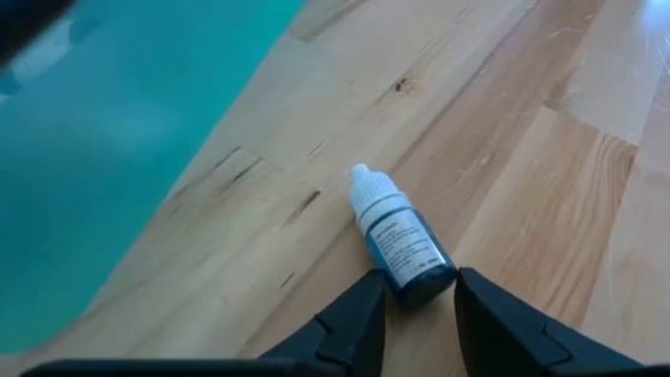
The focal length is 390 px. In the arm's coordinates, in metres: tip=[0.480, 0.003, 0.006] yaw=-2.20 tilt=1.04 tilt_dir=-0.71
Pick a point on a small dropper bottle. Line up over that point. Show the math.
Small dropper bottle: pixel (399, 239)
Spot straight below the gripper: (423, 288)
Gap right in the image ~ -0.007 m
Gap up in the image ~ 0.010 m
Image right, in the arm's axes = (cos(yaw), sin(yaw)) = (cos(-2.20), sin(-2.20)) = (-0.589, -0.808)
Image up, in the arm's axes = (-sin(yaw), cos(yaw)) = (0.808, -0.589)
Move = gap right * image right + gap up * image up = -0.007 * (-0.589, -0.808) + 0.010 * (0.808, -0.589) = (0.012, 0.000) m
Target = tip + move = (0.480, 0.003) + (0.012, 0.000) = (0.492, 0.003) m
Distance to move = sqrt(0.012**2 + 0.000**2) = 0.012 m
Lined up to begin with (within 0.02 m)? 0.012 < 0.02, so yes
